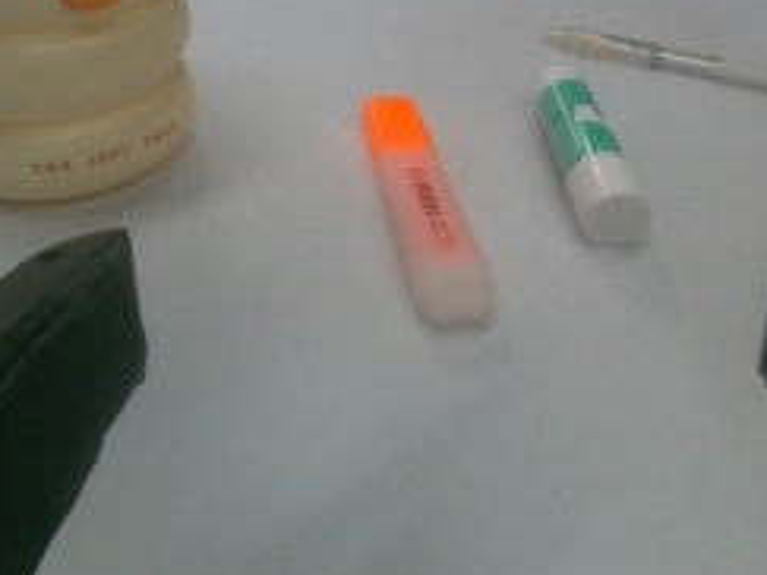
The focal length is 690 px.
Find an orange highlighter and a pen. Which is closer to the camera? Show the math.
Orange highlighter: at (437, 248), depth ≈ 22.7 cm
Pen: at (588, 45), depth ≈ 37.5 cm
Comparison: 22.7 < 37.5
Closer to the camera: orange highlighter
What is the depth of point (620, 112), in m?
0.335
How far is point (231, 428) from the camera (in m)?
0.185
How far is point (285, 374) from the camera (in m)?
0.200
